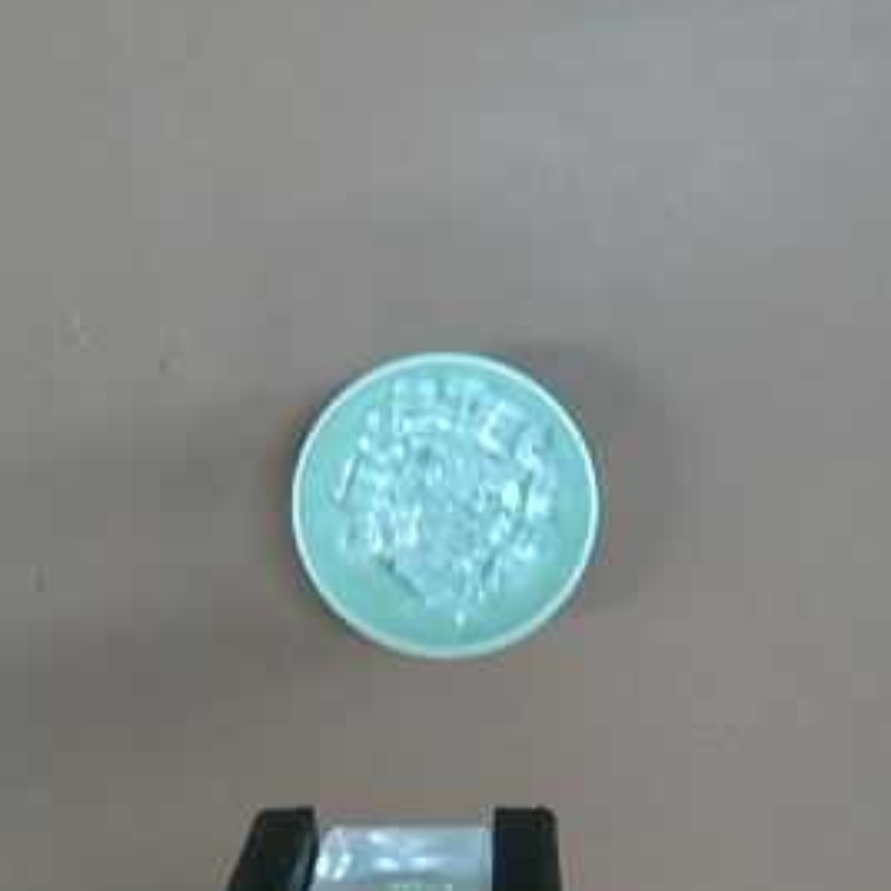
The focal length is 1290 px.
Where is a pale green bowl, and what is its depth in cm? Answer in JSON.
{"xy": [357, 586], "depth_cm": 58.4}
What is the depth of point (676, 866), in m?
0.631
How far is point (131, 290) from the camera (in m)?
0.602
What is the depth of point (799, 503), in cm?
61.0
